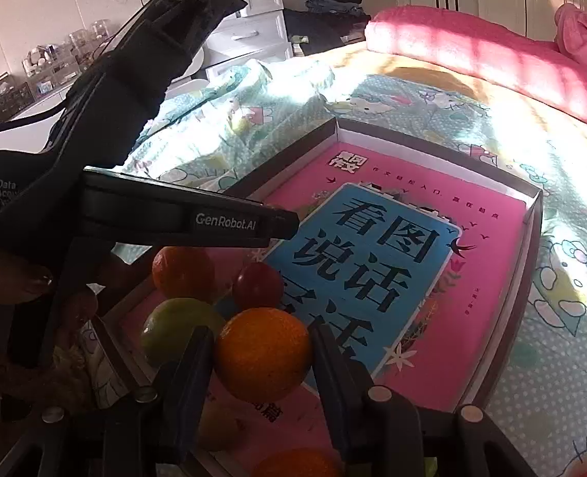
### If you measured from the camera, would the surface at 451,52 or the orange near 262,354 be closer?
The orange near 262,354 is the nearer one.

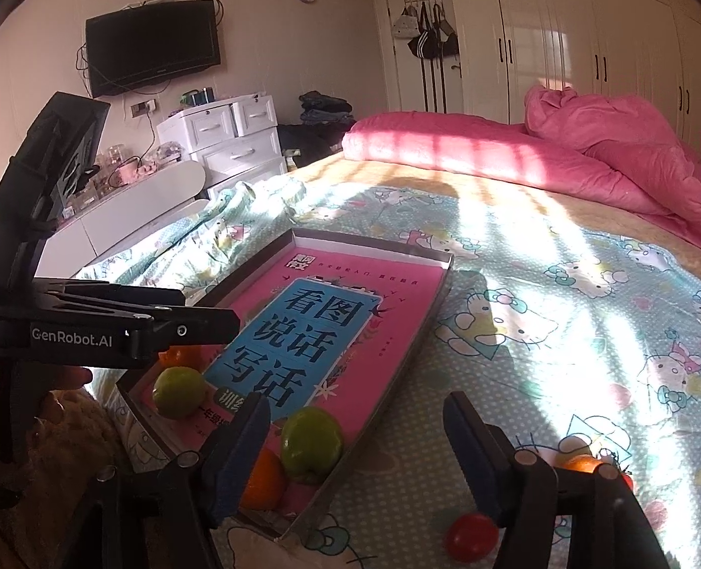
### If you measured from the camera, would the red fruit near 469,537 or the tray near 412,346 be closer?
The red fruit is the nearer one.

